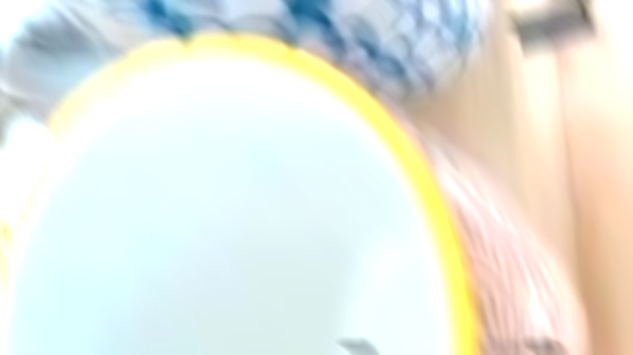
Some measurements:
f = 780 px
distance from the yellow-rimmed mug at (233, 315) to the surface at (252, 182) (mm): 29
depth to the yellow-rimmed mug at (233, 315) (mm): 149
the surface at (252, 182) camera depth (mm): 138
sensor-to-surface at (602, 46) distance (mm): 345
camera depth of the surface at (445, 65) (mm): 207
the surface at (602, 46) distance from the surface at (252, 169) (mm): 258
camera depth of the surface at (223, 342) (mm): 148
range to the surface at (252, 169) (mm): 136
